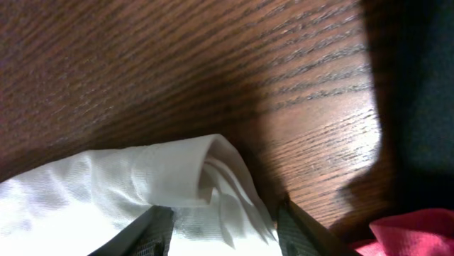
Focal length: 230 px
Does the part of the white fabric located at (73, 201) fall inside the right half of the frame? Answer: No
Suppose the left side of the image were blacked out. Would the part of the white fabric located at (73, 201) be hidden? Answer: Yes
